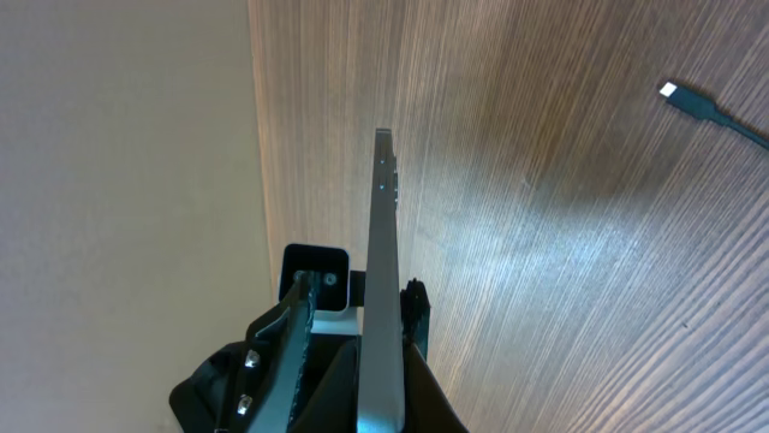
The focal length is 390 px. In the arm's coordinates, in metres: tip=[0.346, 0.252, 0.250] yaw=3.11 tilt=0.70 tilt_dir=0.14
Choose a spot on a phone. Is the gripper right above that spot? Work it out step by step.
Phone: at (305, 257)
Spot straight below the gripper: (622, 118)
Gap right in the image ≈ -0.122 m
Gap up in the image ≈ -0.071 m
Image right, in the arm's axes = (cos(yaw), sin(yaw)) = (cos(3.11), sin(3.11)) = (-1.000, 0.032)
Image up, in the arm's axes = (-sin(yaw), cos(yaw)) = (-0.032, -1.000)
Move = gap right × image right + gap up × image up = -0.122 × (-1.000, 0.032) + (-0.071) × (-0.032, -1.000) = (0.124, 0.067) m
Goal = tip + move = (0.346, 0.252) + (0.124, 0.067) = (0.470, 0.319) m
Length of the move = √(0.124² + 0.067²) = 0.141 m
Lined up (within 0.02 m)? 0.141 ≥ 0.02, so no
